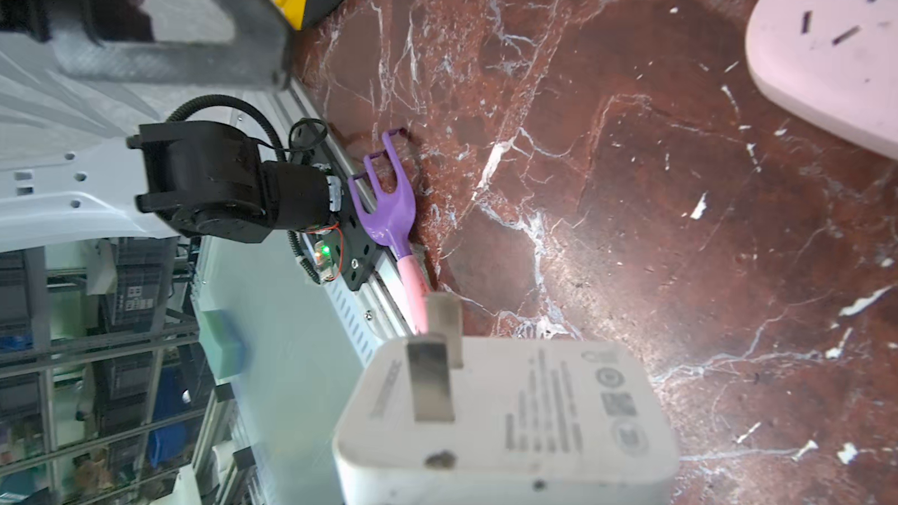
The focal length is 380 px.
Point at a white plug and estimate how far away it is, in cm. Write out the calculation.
Pixel: (507, 452)
Edges: (332, 446), (677, 446)
Span in the image = 677 - 332 = 345 px
Actual span ≈ 5.3 cm
Distance = focal length * actual span / span in the image = 380 * 5.3 / 345 = 5.8 cm
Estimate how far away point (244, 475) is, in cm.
63.9
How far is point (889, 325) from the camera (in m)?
0.154
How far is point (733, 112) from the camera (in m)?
0.183
